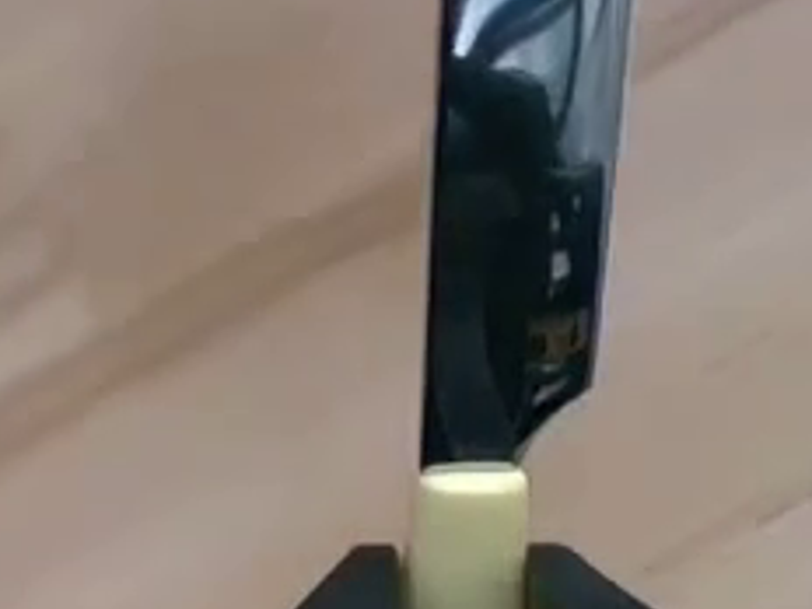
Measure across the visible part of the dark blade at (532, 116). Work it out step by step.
Real span ≈ 1.7 cm
Edge pixels: (439, 112), (621, 121)
Span in pixels = √((621 − 439)² + (121 − 112)²) = 182 px
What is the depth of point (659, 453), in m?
0.208
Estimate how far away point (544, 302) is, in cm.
10.1
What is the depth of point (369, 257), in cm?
19.2
